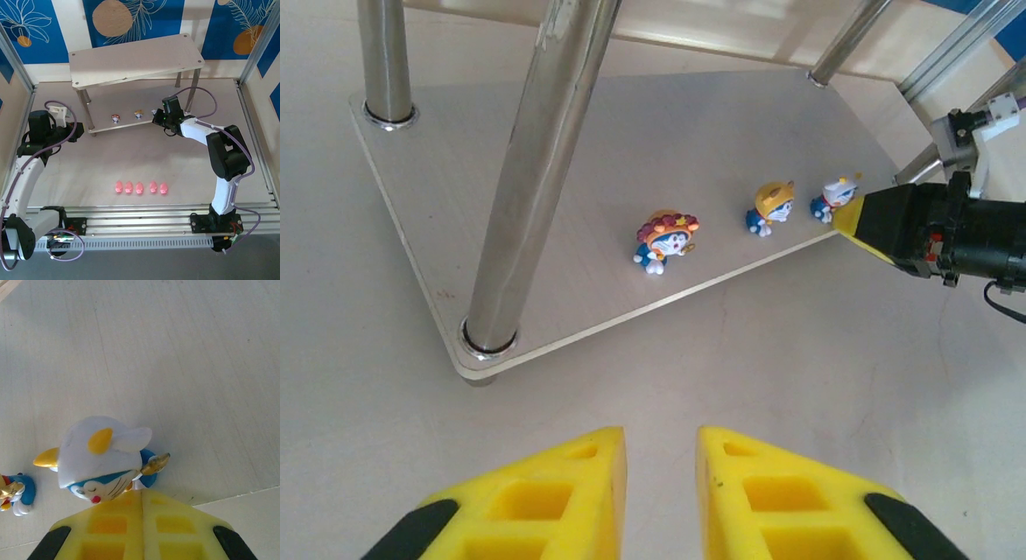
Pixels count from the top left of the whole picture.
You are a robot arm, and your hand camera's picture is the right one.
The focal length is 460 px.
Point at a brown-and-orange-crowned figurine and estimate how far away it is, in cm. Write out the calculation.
Location: (667, 237)
Endpoints: (640, 264), (690, 214)
Apparent span = √((690 − 640)² + (264 − 214)²) = 71 px
Actual span ≈ 4.6 cm
Distance = focal length × actual span ÷ apparent span = 460 × 4.6 ÷ 71 = 29.8 cm
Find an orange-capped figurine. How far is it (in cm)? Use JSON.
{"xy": [772, 204], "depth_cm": 33.9}
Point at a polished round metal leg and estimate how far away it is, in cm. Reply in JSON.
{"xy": [531, 187], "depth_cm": 13.7}
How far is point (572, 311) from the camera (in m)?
0.270
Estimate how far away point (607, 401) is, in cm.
32.0
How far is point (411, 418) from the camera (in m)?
0.267
